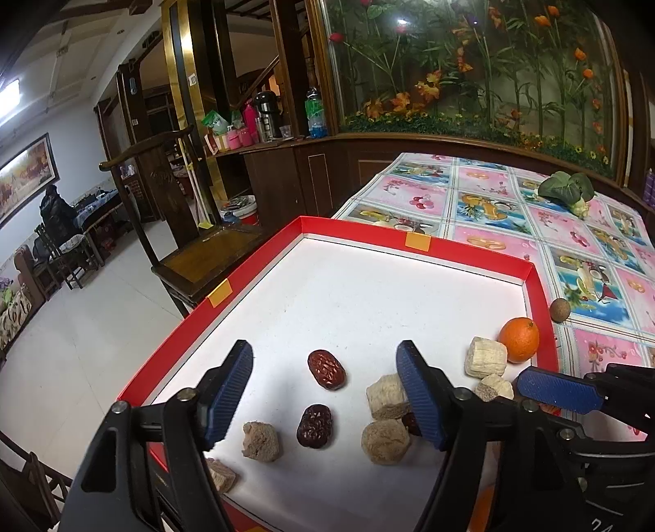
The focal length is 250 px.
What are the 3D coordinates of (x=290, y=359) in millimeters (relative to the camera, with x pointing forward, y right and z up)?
(168, -24, -57)

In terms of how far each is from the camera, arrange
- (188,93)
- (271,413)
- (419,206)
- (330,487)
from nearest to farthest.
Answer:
(330,487)
(271,413)
(419,206)
(188,93)

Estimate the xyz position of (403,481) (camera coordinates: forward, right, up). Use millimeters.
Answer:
(97, 42, -108)

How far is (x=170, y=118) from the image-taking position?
3.168 m

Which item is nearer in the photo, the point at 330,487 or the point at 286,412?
the point at 330,487

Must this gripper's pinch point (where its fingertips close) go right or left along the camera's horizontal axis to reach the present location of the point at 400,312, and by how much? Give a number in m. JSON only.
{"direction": "right", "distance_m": 0.060}

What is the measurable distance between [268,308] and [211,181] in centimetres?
205.4

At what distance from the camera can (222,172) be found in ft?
5.854

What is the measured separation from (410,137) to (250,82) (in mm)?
1442

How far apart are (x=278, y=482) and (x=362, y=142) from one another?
143.3cm

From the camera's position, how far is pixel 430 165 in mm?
520

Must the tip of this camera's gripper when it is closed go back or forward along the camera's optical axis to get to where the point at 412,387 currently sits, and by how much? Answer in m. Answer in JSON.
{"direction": "back", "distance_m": 0.037}

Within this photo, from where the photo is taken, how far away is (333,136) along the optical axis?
1.290 m

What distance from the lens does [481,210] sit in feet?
1.095

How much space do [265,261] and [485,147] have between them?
4.112 ft

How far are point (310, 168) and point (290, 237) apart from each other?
1268mm

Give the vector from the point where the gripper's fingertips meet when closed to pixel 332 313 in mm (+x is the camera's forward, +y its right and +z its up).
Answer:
(69, 6, 6)

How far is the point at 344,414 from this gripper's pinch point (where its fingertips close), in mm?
48

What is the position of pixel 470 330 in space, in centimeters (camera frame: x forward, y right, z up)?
(16.8, 11.2, -4.1)

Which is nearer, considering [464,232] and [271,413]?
[271,413]

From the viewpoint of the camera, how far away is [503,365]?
121 mm

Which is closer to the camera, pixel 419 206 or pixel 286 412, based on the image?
pixel 286 412

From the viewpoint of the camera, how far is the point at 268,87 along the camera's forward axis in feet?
4.903

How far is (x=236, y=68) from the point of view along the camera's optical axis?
59.48 inches

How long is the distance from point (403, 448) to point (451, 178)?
1.679 ft

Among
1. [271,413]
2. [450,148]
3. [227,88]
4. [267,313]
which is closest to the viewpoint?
[271,413]

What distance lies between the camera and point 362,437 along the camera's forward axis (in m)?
0.112
